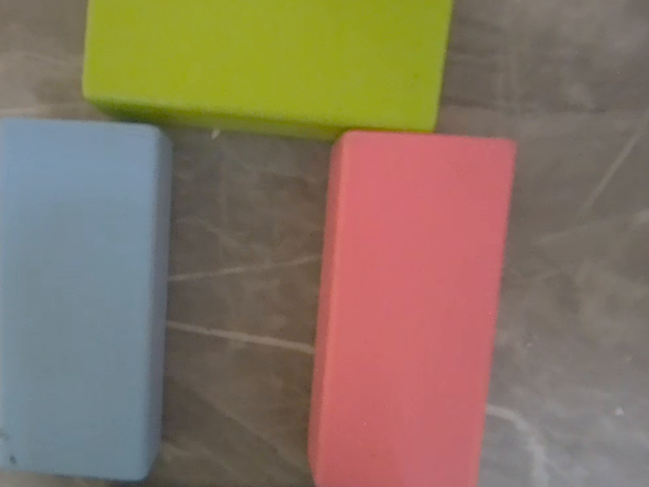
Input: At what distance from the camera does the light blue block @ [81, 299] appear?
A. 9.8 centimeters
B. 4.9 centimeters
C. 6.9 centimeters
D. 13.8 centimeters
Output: C.
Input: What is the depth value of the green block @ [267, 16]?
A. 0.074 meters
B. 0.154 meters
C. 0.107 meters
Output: A.
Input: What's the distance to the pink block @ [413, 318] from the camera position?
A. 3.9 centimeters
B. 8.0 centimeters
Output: B.
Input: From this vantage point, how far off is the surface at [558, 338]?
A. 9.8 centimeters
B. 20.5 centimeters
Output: A.
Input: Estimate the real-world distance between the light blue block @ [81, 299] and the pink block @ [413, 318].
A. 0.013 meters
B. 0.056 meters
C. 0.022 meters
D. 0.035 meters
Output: B.
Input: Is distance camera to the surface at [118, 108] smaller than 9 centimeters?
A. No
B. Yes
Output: B.
